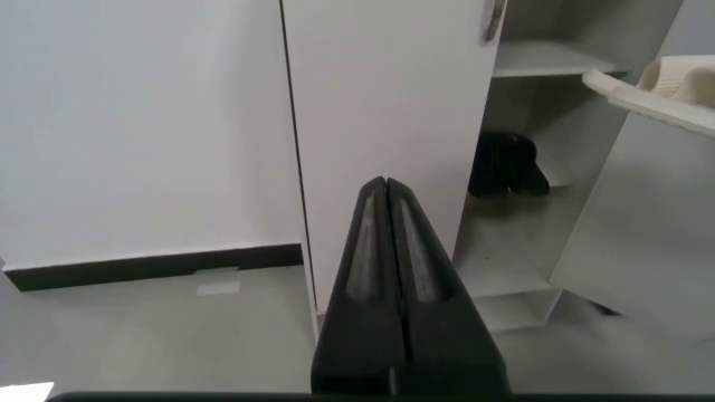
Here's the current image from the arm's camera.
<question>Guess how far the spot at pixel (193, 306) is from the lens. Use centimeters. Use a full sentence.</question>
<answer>The range from the camera to the spot at pixel (193, 306) is 79.4 centimeters.</answer>
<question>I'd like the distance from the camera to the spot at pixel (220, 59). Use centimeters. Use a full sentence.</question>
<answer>The camera is separated from the spot at pixel (220, 59) by 64.2 centimeters.</answer>
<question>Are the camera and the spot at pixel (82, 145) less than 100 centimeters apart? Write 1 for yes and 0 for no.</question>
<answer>1</answer>
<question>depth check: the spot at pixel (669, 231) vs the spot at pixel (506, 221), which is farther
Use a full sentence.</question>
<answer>Between the spot at pixel (669, 231) and the spot at pixel (506, 221), the one lying at greater depth is the spot at pixel (506, 221).</answer>
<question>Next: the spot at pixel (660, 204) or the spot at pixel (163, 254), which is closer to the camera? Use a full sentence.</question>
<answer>From the camera's viewpoint, the closer of the spot at pixel (660, 204) and the spot at pixel (163, 254) is the spot at pixel (660, 204).</answer>
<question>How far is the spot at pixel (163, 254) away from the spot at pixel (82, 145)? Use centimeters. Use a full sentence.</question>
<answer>A string stretched from the spot at pixel (163, 254) to the spot at pixel (82, 145) would measure 30.4 centimeters.</answer>
